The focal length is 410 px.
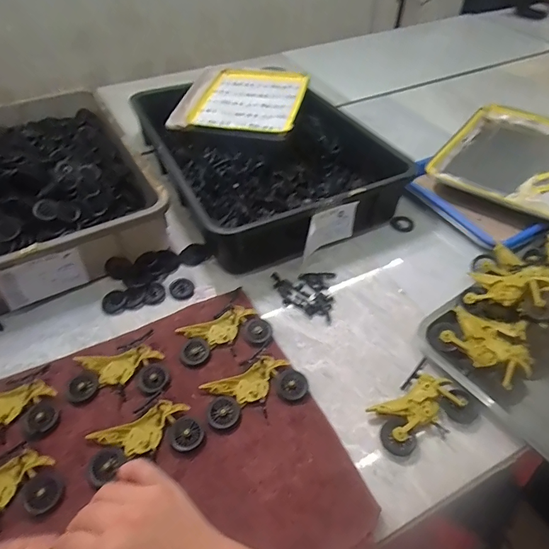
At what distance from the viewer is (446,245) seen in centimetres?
68.2

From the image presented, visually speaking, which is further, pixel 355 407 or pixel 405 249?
pixel 405 249

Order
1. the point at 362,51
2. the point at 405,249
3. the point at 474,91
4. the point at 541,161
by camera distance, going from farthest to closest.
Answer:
1. the point at 362,51
2. the point at 474,91
3. the point at 541,161
4. the point at 405,249

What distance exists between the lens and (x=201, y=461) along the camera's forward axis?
43.0 cm

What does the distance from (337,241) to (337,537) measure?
0.418 metres

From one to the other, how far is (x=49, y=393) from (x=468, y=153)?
0.858m

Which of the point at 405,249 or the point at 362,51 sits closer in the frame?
the point at 405,249

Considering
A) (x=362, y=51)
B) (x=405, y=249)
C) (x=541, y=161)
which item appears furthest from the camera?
(x=362, y=51)

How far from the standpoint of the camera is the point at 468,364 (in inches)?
19.72

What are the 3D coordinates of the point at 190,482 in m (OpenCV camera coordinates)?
(-0.087, 0.216, 0.420)

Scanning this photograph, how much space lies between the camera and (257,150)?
2.526 ft

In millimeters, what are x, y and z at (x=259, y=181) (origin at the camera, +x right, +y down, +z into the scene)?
(-28, -175, 761)

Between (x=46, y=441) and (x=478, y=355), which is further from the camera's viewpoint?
(x=478, y=355)

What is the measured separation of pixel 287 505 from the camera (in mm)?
402

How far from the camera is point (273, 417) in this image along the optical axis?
18.15 inches

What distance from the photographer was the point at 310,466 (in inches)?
16.79

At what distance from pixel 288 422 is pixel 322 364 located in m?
0.091

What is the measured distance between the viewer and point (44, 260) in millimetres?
548

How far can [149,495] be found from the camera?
0.295 metres

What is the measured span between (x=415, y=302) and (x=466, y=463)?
226 mm

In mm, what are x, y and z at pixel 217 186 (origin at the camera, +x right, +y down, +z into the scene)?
(-106, -165, 754)

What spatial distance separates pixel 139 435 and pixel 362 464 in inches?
9.59

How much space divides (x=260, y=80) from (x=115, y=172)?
0.395 metres
